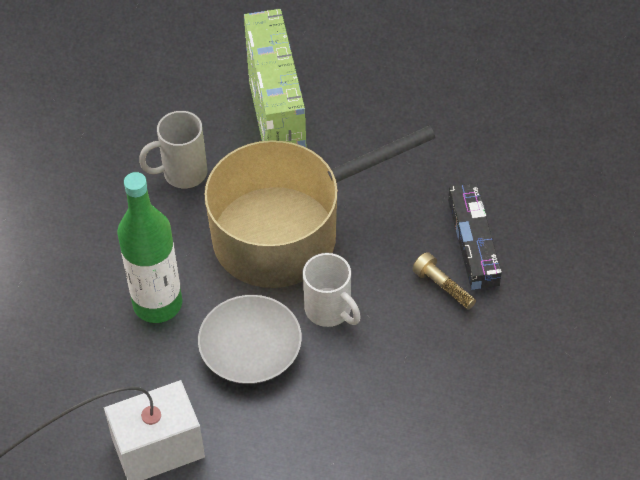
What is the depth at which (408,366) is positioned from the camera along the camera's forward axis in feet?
7.479

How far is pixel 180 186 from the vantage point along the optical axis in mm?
2476

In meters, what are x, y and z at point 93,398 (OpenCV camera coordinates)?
(-0.296, 0.207, 2.015)

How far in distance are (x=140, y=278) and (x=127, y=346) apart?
0.423 feet

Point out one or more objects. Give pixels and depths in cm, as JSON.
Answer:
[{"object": "mug", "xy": [329, 291], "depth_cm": 224.8}]

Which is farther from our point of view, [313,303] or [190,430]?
[313,303]

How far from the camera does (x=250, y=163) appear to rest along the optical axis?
2414 millimetres

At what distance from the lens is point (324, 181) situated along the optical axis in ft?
7.847

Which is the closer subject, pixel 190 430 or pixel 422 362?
pixel 190 430

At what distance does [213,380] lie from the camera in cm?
227.1

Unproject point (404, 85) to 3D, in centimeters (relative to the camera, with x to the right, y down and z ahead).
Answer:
(14.2, -26.0, 259.8)

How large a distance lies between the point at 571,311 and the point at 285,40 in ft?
2.019

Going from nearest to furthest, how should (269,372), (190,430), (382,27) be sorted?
(190,430) → (269,372) → (382,27)

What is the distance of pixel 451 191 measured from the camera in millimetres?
2420

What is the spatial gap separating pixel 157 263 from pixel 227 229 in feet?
0.779

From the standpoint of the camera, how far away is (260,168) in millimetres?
2431

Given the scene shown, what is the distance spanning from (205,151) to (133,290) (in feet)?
1.116

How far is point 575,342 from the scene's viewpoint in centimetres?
229.9
